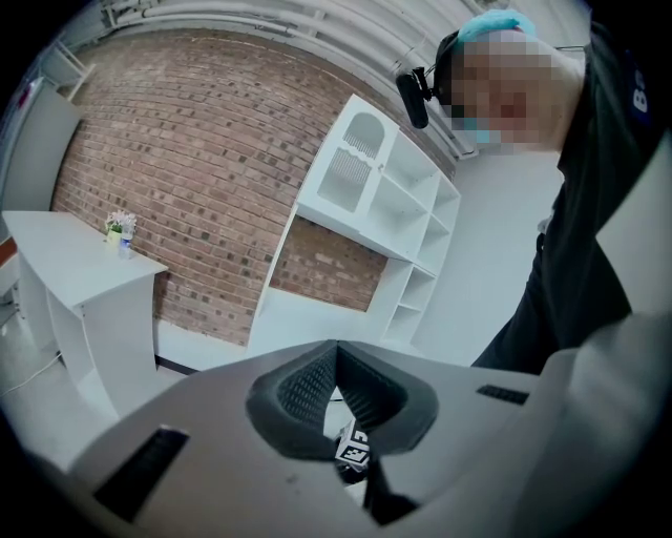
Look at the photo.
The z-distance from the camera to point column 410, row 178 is ninety-nine centimetres.
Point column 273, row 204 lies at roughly eighty centimetres from the camera.
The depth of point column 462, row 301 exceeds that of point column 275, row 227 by fifteen centimetres.
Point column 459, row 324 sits ninety-five centimetres from the camera.
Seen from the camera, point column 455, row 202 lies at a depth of ninety-six centimetres.
